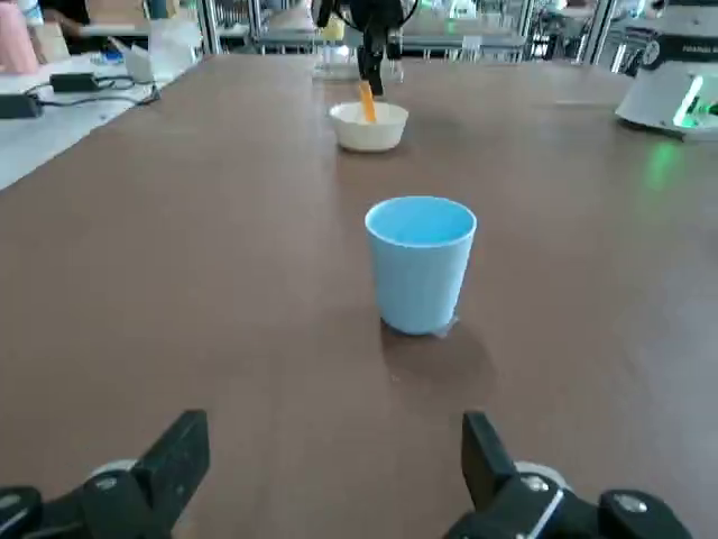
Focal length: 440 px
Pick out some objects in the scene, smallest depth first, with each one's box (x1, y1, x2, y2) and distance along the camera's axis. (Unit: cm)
- light blue cup: [365, 197, 477, 335], 32.0 cm
- white bowl: [330, 102, 408, 152], 62.4 cm
- orange stick: [359, 81, 377, 124], 68.2 cm
- black power adapter: [49, 73, 102, 93], 93.1 cm

